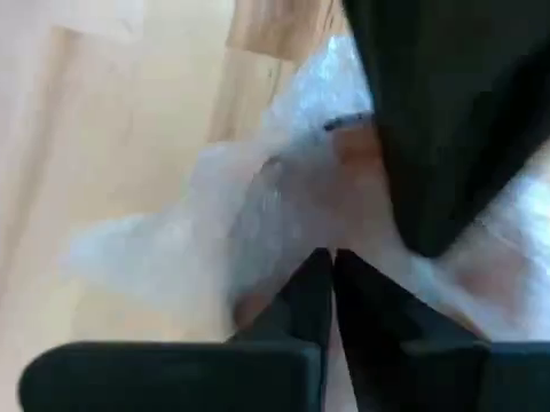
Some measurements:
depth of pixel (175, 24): 22.4 cm.
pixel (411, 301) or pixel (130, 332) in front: Pixel (411, 301).
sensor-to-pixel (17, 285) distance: 21.1 cm.
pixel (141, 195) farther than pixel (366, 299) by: 14.3 cm.
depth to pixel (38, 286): 21.1 cm.
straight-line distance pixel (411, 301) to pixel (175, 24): 21.6 cm.
